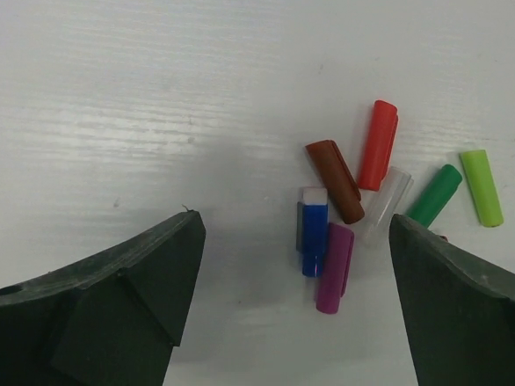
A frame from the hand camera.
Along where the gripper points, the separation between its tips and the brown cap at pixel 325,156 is 3.4 cm.
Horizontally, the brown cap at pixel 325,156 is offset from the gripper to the right.
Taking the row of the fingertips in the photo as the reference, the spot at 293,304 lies below it.
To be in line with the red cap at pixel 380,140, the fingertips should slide 3.8 cm right.
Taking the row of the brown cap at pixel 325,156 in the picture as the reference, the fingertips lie below it.
